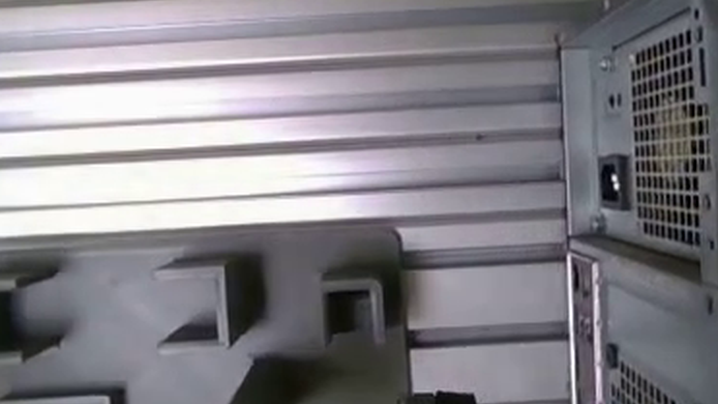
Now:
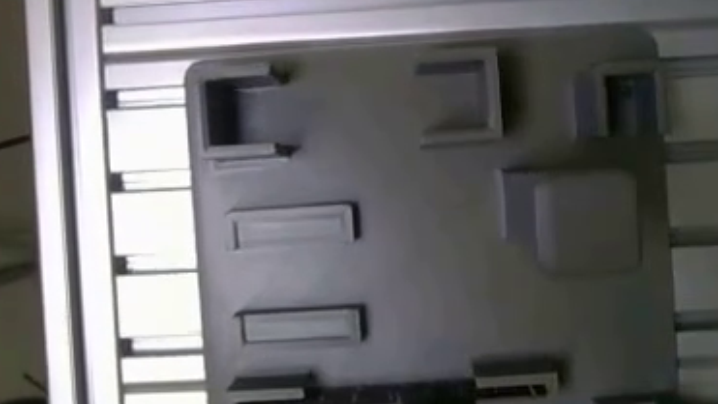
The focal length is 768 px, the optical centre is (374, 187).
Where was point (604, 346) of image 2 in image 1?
out of view
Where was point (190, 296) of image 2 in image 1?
out of view
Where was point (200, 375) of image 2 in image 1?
out of view
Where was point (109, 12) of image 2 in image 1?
out of view
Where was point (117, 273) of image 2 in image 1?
out of view
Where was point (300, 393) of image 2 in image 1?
out of view
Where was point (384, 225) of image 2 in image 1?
out of view
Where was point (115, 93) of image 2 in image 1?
out of view
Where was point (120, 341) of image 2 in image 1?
out of view
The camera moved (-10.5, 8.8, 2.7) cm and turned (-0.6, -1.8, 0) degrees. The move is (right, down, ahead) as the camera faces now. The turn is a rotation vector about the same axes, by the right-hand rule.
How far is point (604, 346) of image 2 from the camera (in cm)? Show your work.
Same point in image 1: out of view, so can't triangulate
Depth by eye ≈ 34.9 cm
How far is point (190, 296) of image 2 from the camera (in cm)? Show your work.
Same point in image 1: out of view, so can't triangulate
Depth by eye ≈ 36.3 cm
